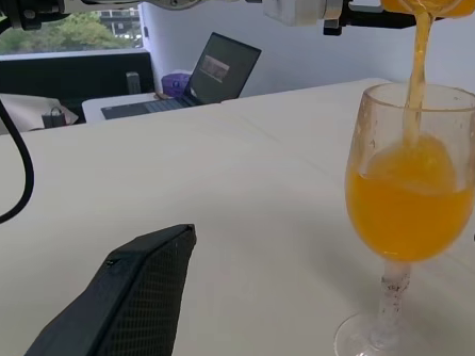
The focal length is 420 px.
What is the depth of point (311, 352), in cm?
27.9
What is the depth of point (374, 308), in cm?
31.5
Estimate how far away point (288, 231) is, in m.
0.403
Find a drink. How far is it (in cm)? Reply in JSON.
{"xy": [407, 207], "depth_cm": 21.3}
